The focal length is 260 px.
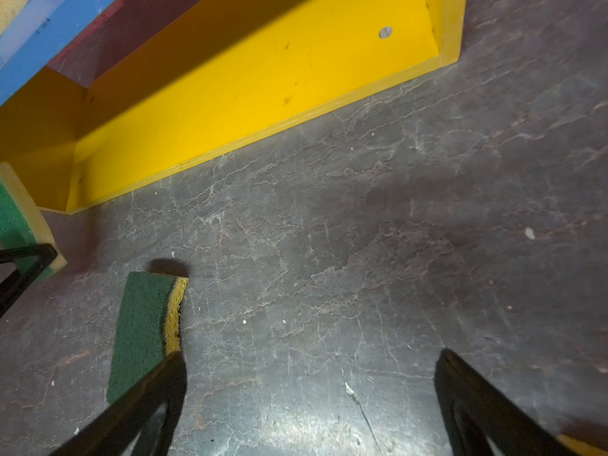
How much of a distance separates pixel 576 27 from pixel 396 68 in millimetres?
101

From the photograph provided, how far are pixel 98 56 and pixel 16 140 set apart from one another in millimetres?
209

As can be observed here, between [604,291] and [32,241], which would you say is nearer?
[604,291]

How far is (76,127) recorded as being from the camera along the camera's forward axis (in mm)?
395

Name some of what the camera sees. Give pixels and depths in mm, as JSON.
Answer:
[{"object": "desk", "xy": [380, 236], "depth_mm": 178}, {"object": "dark green sponge", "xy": [139, 328], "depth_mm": 238}]

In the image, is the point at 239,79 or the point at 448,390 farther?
the point at 239,79

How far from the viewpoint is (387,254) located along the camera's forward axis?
0.174 meters

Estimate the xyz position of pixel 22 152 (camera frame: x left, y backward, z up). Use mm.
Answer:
(368, -337, 93)

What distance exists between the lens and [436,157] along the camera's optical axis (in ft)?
0.560

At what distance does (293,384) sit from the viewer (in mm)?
188

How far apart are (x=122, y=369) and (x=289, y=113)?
263mm

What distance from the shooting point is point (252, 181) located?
23.9 centimetres

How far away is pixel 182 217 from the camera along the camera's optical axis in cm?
27.4

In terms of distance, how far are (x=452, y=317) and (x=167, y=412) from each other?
148mm

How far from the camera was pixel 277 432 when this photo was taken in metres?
0.187

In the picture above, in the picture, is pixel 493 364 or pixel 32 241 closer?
pixel 493 364

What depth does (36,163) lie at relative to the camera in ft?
1.140

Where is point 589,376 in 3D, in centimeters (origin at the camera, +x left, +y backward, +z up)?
(-13.8, -12.3, -6.7)
